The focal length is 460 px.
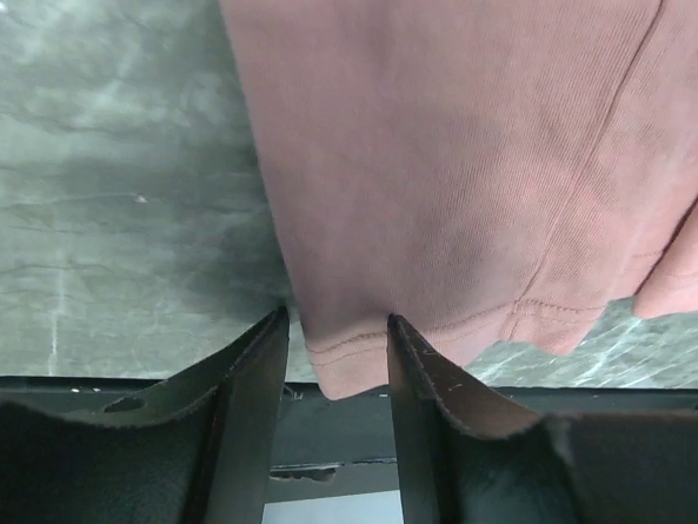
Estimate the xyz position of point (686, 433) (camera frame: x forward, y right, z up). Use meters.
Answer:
(0.032, 0.024, -0.012)

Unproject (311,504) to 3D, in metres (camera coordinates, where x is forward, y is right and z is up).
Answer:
(0.311, -0.026, -0.166)

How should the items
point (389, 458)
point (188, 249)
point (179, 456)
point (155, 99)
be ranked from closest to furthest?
1. point (179, 456)
2. point (155, 99)
3. point (188, 249)
4. point (389, 458)

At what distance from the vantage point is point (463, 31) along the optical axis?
96mm

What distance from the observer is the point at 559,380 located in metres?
0.242

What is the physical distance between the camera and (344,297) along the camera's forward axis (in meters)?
0.141

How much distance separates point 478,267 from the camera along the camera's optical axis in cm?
14.3

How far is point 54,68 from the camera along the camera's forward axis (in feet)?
0.282

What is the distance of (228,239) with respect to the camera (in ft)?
0.409

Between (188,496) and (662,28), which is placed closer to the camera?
(188,496)

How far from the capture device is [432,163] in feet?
0.384

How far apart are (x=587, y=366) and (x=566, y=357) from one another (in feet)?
0.080

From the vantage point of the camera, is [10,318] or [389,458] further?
[389,458]

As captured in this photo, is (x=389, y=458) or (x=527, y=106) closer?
(x=527, y=106)

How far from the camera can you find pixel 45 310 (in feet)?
0.425

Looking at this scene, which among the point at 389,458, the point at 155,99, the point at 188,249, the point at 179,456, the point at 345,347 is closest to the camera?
the point at 179,456

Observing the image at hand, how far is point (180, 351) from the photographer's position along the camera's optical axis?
0.513 ft

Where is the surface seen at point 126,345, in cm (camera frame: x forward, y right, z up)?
(14.8, -7.2, -2.7)

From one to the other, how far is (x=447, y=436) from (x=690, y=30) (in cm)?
11.1

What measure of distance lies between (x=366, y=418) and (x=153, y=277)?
129 millimetres

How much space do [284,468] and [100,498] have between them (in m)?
0.191

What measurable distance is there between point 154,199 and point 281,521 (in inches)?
10.64

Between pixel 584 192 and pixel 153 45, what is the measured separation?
4.55 inches
